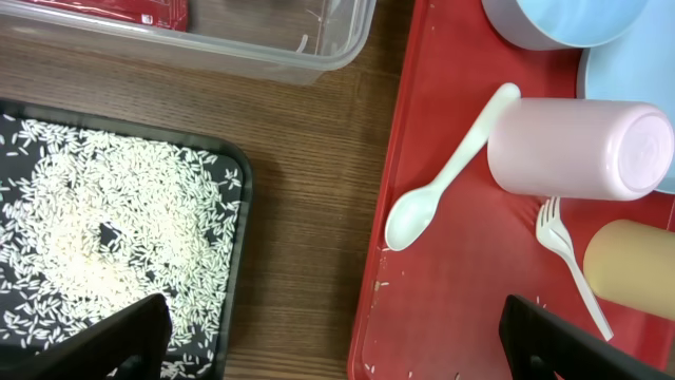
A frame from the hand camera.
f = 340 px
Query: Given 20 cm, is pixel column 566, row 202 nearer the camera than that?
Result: no
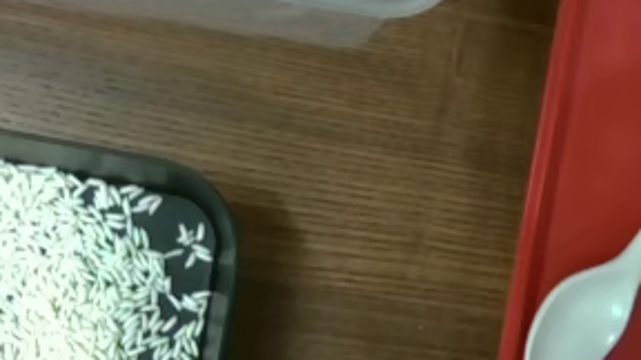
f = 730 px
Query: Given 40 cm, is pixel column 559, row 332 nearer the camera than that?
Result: yes
